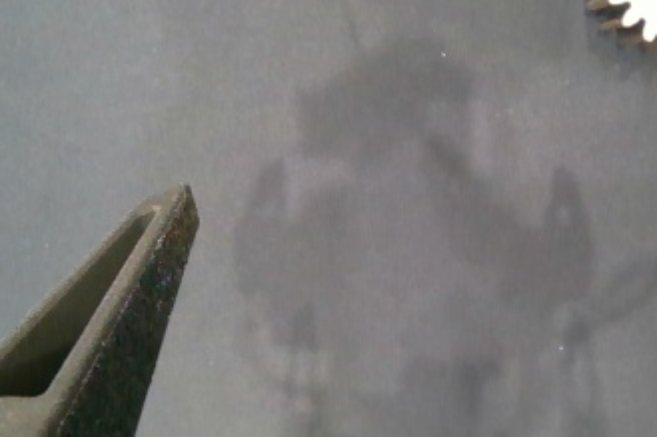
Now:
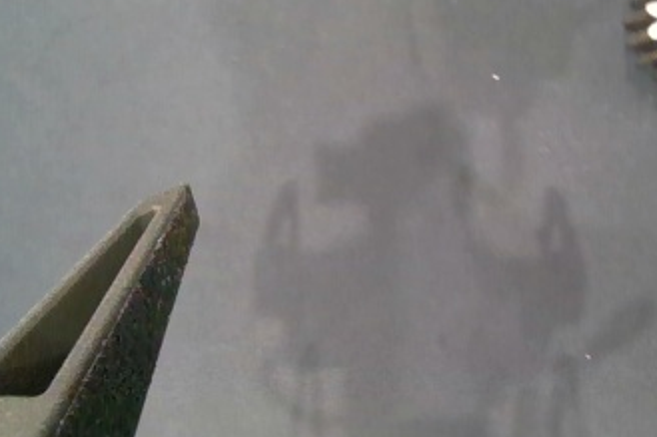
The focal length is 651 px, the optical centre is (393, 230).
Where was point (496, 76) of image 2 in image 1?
[444, 53]
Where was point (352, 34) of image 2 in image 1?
[285, 15]
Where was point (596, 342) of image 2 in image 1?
[568, 329]
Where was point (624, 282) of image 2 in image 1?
[595, 266]
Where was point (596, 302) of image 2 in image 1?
[566, 288]
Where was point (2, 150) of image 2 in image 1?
out of view
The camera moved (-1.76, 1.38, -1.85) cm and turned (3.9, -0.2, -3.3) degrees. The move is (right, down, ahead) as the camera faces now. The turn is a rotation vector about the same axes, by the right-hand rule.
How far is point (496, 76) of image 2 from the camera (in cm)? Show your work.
In image 1: (444, 53)
Lens distortion: small
Corrected for the turn = (444, 53) rotated by (-3.9, 0.2, 3.3) degrees = (454, 103)
Disparity in x = 454 - 496 = -42 px
Pixels from centre = 454 - 393 = 61 px
Depth = (focal length * move right - pixels from centre * move ahead) / disparity = (651 * (-1.76) - 61 * (-1.85)) / (-42) = (-1145.76 - (-112.85)) / (-42) = -1032.91 / (-42) = 24.6 cm
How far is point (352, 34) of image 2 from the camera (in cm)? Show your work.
In image 1: (285, 15)
Lens distortion: small
Corrected for the turn = (285, 15) rotated by (-3.9, 0.2, 3.3) degrees = (301, 58)
Disparity in x = 301 - 352 = -51 px
Pixels from centre = 301 - 393 = -92 px
Depth = (focal length * move right - pixels from centre * move ahead) / disparity = (651 * (-1.76) - (-92) * (-1.85)) / (-51) = (-1145.76 - 170.2) / (-51) = -1315.96 / (-51) = 25.8 cm
